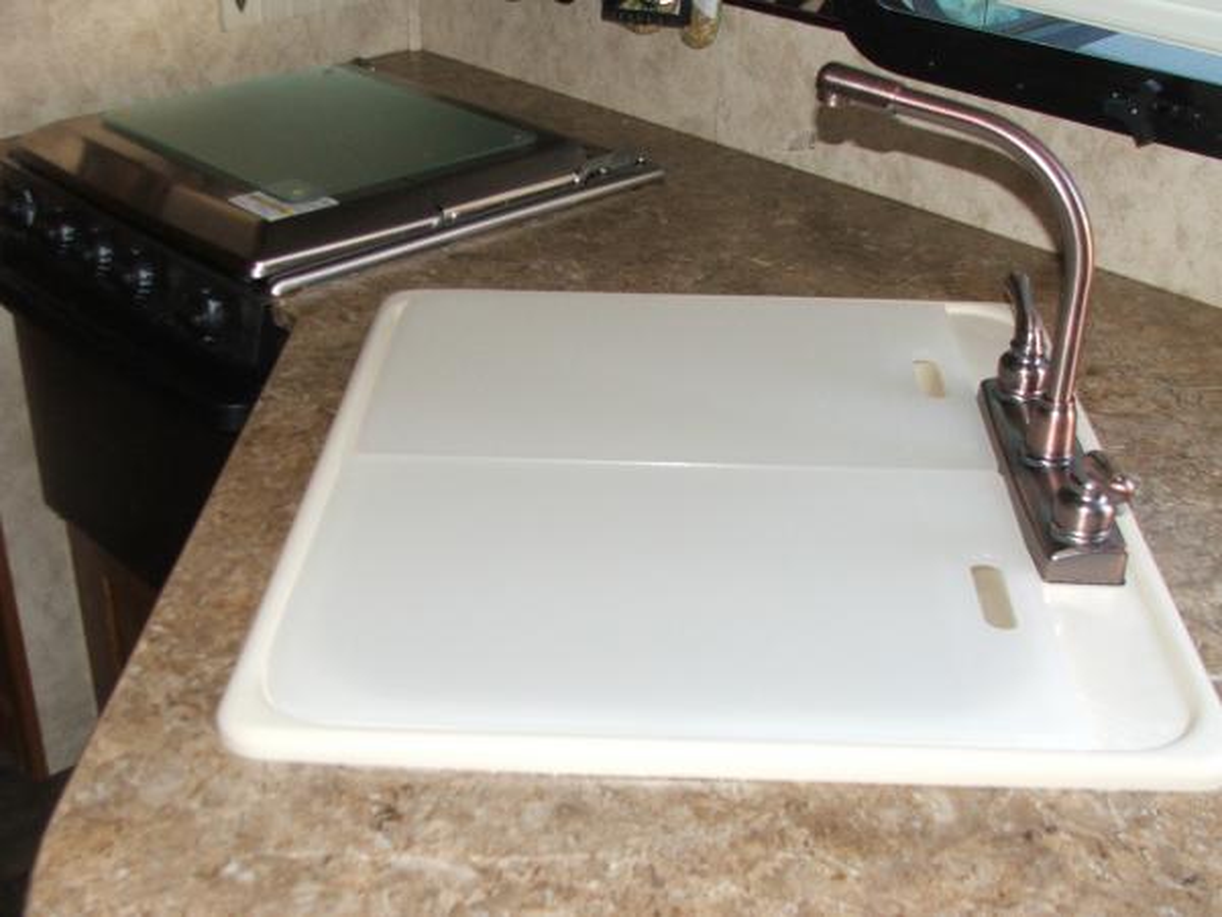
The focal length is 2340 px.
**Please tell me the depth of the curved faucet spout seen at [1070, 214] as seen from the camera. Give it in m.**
Estimated at 1.578 meters.

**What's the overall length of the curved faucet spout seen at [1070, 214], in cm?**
About 30.8 centimeters, I think.

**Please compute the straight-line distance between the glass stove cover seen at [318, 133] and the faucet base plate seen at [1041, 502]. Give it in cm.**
approx 91.7 centimeters

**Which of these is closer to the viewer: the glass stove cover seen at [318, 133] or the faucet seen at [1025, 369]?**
The faucet sits closer.

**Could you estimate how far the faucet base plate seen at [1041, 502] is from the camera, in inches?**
63.2 inches.

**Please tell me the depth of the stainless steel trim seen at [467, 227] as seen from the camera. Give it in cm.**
I'd estimate 207.7 centimeters.

